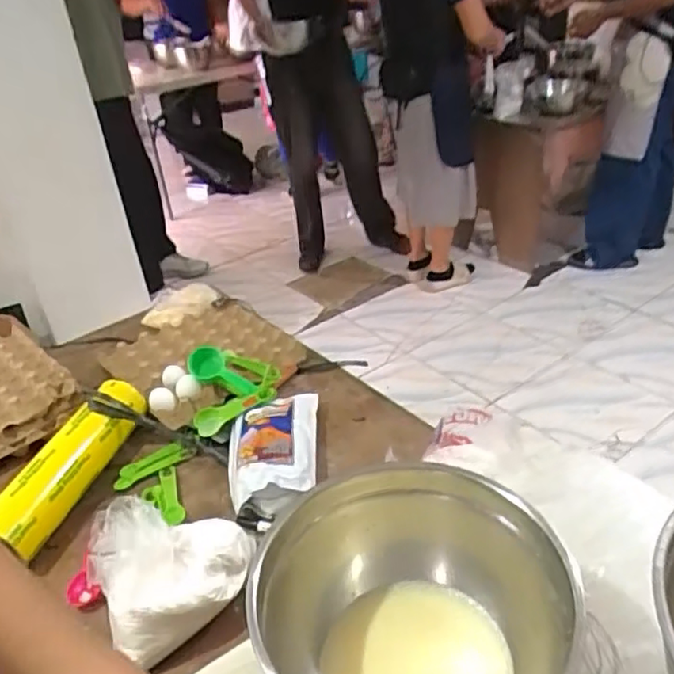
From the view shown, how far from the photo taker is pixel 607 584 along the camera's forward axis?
0.639 metres

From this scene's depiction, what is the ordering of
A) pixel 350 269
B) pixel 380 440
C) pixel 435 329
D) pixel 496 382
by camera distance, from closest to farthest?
pixel 380 440 < pixel 496 382 < pixel 435 329 < pixel 350 269

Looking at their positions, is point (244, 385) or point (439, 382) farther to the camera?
point (439, 382)

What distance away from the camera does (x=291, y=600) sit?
1.760 feet

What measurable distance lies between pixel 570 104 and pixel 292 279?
134.1cm

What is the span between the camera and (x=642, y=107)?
2495 mm

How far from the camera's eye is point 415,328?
94.38 inches

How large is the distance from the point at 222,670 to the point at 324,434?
477 millimetres

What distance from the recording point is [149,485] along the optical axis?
0.923 metres

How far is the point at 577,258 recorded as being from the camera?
274.1cm

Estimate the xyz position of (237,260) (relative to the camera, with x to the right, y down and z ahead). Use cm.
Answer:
(-46.0, -35.4, 292.9)

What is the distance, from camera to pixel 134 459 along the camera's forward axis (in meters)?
0.961

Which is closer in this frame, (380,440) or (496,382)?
(380,440)

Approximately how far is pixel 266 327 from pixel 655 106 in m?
2.039

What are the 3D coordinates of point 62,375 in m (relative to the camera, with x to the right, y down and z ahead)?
(-0.451, 0.063, 1.044)

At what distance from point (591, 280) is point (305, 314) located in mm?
1188

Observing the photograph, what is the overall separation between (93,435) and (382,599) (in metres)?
0.534

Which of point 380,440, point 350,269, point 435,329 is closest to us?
point 380,440

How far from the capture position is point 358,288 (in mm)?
2697

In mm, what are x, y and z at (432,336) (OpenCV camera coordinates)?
(349, -3, 2323)

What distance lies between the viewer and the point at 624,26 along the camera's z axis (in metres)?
2.476

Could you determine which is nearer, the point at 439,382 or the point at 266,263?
the point at 439,382

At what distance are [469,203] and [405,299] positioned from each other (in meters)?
0.462
